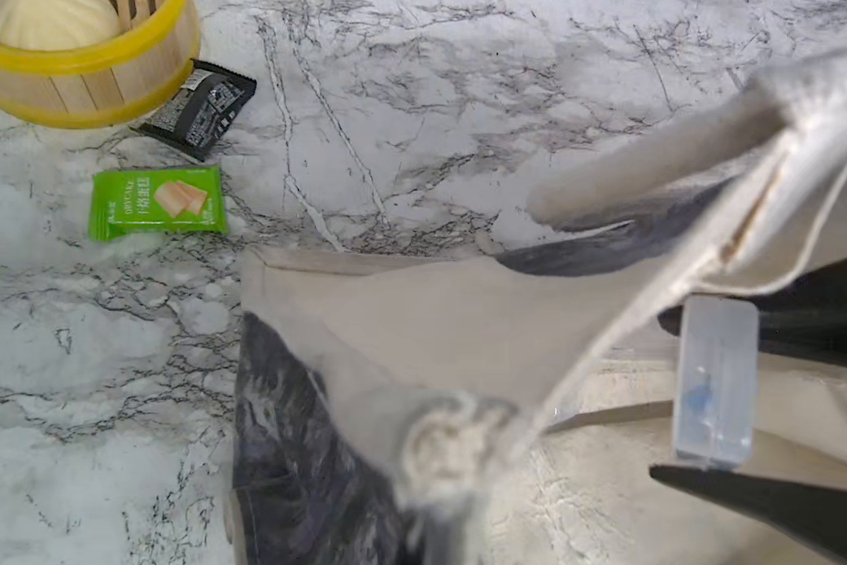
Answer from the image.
How much jaw opening does the green packet at pixel [137, 198] require (centimetres)? Use a full sentence.
To fit around the green packet at pixel [137, 198], the fingers should spread 4.1cm.

Distance of the yellow basket at pixel [93, 86] relative to the green packet at pixel [137, 198] (centimetres)? Use a full sentence.
The distance from the green packet at pixel [137, 198] to the yellow basket at pixel [93, 86] is 7.5cm.

